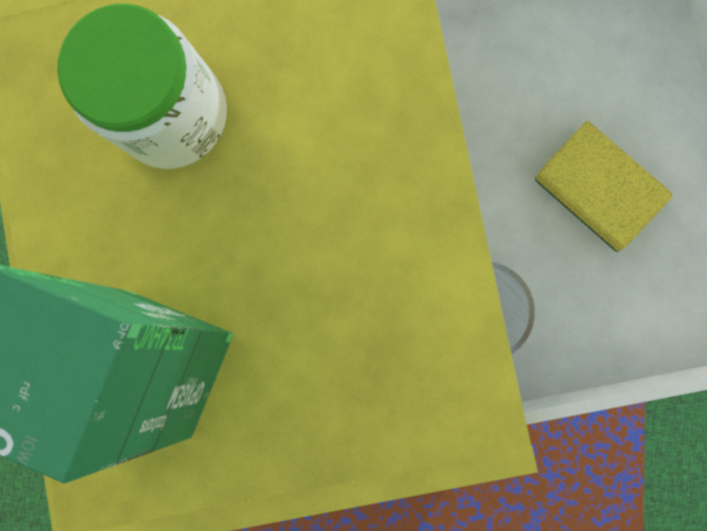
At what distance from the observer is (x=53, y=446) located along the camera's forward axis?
39.0cm

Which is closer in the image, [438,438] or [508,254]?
[438,438]

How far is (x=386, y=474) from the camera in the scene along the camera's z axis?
23.09 inches

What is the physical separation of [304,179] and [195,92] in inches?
4.05

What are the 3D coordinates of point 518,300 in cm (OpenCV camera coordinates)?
(10.7, 2.3, 61.1)

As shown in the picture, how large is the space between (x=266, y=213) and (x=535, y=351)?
25.0 centimetres

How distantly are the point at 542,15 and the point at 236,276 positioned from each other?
1.106ft

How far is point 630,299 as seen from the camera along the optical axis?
2.378 feet

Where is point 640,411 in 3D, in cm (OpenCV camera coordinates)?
(31.0, 15.7, 102.0)

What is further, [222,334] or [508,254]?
[508,254]

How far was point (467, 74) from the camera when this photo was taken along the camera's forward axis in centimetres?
75.1

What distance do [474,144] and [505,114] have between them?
34mm

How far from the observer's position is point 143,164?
0.618m

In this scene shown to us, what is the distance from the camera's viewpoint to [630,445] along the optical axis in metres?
1.017

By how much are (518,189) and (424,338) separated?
0.200 m

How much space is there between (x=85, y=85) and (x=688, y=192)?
1.510 ft

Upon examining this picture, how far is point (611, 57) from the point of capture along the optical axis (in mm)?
743

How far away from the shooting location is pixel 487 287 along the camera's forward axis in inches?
23.32

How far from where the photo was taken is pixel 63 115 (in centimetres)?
62.5

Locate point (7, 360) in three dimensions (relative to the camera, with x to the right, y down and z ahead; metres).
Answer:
(-0.144, 0.040, 0.395)
